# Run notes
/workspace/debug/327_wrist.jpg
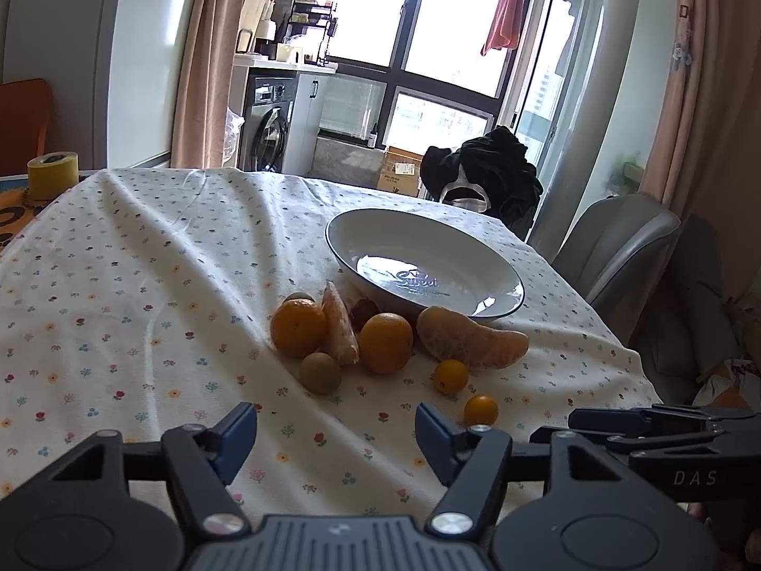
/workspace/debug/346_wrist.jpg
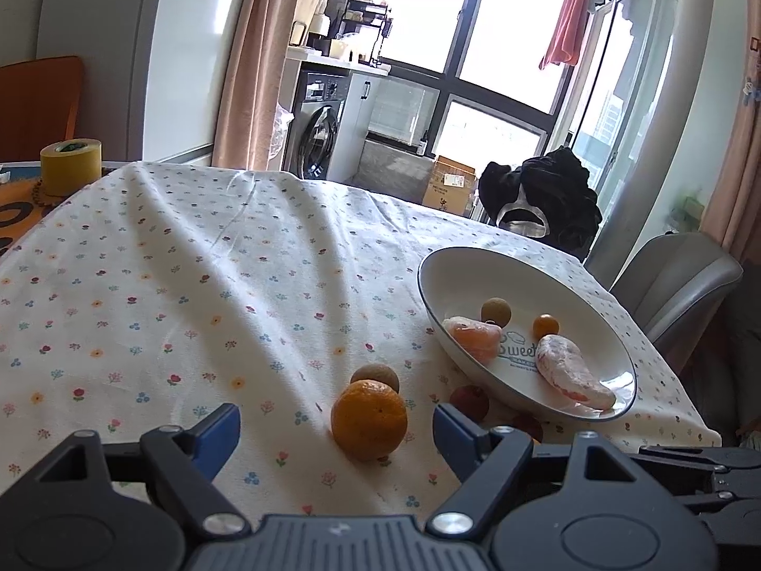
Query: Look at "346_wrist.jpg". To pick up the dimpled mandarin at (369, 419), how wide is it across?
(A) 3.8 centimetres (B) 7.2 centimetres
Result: (A)
